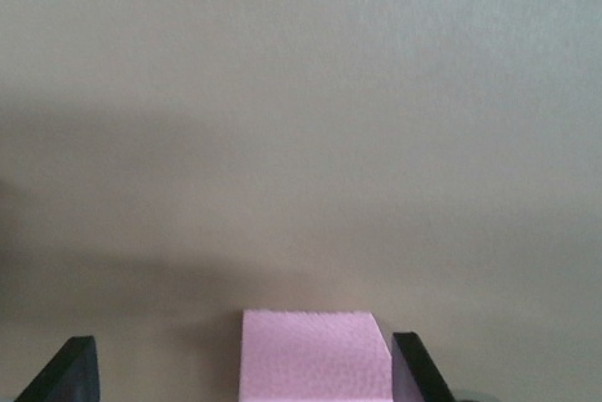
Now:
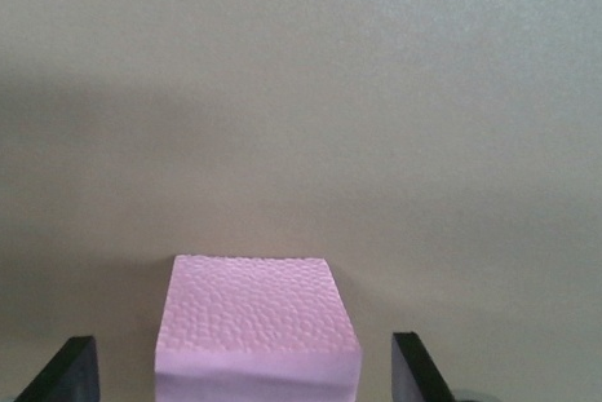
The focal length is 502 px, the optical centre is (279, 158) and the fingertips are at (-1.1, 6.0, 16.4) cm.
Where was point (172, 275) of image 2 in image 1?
[243, 331]
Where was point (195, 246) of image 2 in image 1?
[258, 301]
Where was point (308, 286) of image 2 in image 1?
[358, 338]
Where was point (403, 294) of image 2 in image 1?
[437, 335]
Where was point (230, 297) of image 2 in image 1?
[294, 349]
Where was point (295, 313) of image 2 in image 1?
[351, 364]
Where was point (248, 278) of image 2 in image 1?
[307, 331]
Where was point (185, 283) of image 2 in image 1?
[255, 337]
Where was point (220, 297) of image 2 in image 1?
[285, 349]
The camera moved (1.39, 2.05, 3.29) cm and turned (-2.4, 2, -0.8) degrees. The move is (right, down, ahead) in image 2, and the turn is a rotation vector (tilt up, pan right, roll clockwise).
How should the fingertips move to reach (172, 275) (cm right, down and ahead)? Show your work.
Same point in image 1: (243, 331)
Lens distortion: small
With the camera's turn undone = (243, 331) rotated by (2.4, -2, 0.8) degrees = (224, 308)
Disparity in x = 224 - 172 = 52 px
Pixels from centre = 224 - 279 = -55 px
Depth = (focal length * move right - pixels from centre * move ahead) / disparity = (502 * 1.39 - (-55) * 3.29) / 52 = (697.78 - (-180.95)) / 52 = 878.73 / 52 = 16.9 cm
Right of the camera = (x - centre x) * depth / focal length = (172 - 279) * 16.9 / 502 = -3.6 cm
Down from the camera = (y - centre y) * depth / focal length = (275 - 158) * 16.9 / 502 = 3.9 cm
From the fingertips = (right, down, depth) - fingertips = (-3.6, 3.9, 16.9) - (-1.1, 6.0, 16.4) = (-2.5, -2.1, 0.5) cm
Would the fingertips close on that exact spot? no
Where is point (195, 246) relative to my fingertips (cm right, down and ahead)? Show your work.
Same point in image 1: (258, 301)
Lens distortion: small
With the camera's turn undone = (258, 301) rotated by (2.4, -2, 0.8) degrees = (239, 278)
Disparity in x = 239 - 195 = 44 px
Pixels from centre = 239 - 279 = -40 px
Depth = (focal length * move right - pixels from centre * move ahead) / disparity = (502 * 1.39 - (-40) * 3.29) / 44 = (697.78 - (-131.6)) / 44 = 829.38 / 44 = 18.8 cm
Right of the camera = (x - centre x) * depth / focal length = (195 - 279) * 18.8 / 502 = -3.1 cm
Down from the camera = (y - centre y) * depth / focal length = (246 - 158) * 18.8 / 502 = 3.3 cm
From the fingertips = (right, down, depth) - fingertips = (-3.1, 3.3, 18.8) - (-1.1, 6.0, 16.4) = (-2.0, -2.7, 2.4) cm
Would the fingertips close on that exact spot? no
